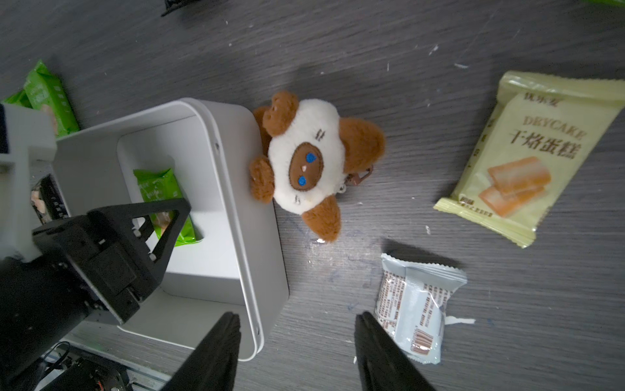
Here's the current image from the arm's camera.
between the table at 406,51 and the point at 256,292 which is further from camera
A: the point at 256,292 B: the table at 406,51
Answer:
A
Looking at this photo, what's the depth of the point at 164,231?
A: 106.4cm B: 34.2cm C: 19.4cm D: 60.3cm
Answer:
C
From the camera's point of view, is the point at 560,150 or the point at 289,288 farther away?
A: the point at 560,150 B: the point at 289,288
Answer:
B
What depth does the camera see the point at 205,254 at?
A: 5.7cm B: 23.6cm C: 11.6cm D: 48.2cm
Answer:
B
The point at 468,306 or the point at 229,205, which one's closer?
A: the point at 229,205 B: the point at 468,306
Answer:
A
